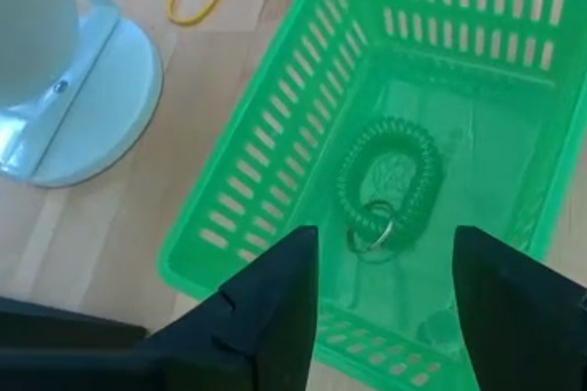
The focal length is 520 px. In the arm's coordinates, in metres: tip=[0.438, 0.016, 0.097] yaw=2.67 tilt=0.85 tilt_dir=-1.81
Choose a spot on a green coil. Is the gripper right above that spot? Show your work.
Green coil: at (389, 137)
Going straight down, the gripper lands at: (430, 327)
Gap right in the image ≈ -0.010 m
Gap up in the image ≈ 0.078 m
Image right, in the arm's axes = (cos(yaw), sin(yaw)) = (cos(2.67), sin(2.67)) = (-0.891, 0.454)
Image up, in the arm's axes = (-sin(yaw), cos(yaw)) = (-0.454, -0.891)
Move = gap right × image right + gap up × image up = -0.010 × (-0.891, 0.454) + 0.078 × (-0.454, -0.891) = (-0.027, -0.074) m
Target = tip + move = (0.438, 0.016) + (-0.027, -0.074) = (0.411, -0.058) m
Distance to move = √((-0.027)² + (-0.074)²) = 0.079 m
Lined up (within 0.02 m)? 0.079 ≥ 0.02, so no
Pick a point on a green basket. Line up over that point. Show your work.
Green basket: at (447, 36)
Going straight down, the gripper lands at: (430, 327)
Gap right in the image ≈ 0.019 m
Gap up in the image ≈ 0.119 m
Image right, in the arm's axes = (cos(yaw), sin(yaw)) = (cos(2.67), sin(2.67)) = (-0.891, 0.454)
Image up, in the arm's axes = (-sin(yaw), cos(yaw)) = (-0.454, -0.891)
Move = gap right × image right + gap up × image up = 0.019 × (-0.891, 0.454) + 0.119 × (-0.454, -0.891) = (-0.071, -0.097) m
Target = tip + move = (0.438, 0.016) + (-0.071, -0.097) = (0.367, -0.081) m
Distance to move = √((-0.071)² + (-0.097)²) = 0.120 m
Lined up already (within 0.02 m)? 0.120 ≥ 0.02, so no
